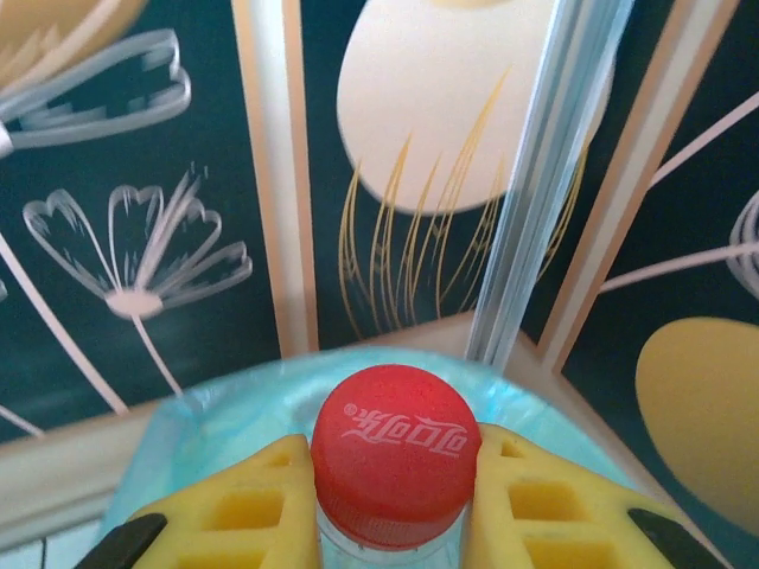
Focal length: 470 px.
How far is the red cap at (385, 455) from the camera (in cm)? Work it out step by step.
True size ≈ 2.8 cm
Endpoints: (313, 445), (474, 469)
Apparent size = sqrt((474 - 313)^2 + (469 - 445)^2) = 163 px
Depth = focal length * true size / apparent size = 470 * 2.8 / 163 = 8.1 cm
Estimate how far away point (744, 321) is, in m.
0.337
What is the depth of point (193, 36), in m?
0.288
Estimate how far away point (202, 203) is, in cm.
36.0
